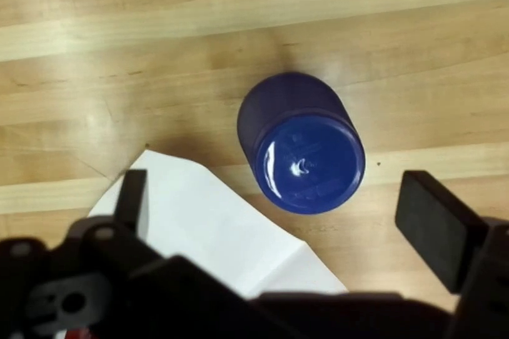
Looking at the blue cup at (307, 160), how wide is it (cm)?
5.9

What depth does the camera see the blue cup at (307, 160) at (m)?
0.242

